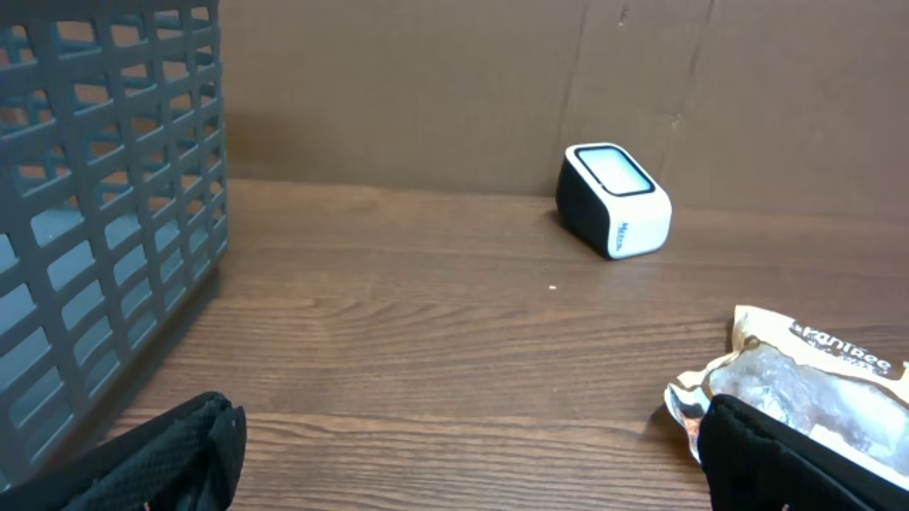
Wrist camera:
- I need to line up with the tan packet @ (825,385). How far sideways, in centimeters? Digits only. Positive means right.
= 25.2
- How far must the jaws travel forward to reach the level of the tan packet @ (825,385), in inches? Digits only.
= 6.7
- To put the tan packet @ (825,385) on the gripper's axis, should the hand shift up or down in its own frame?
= down
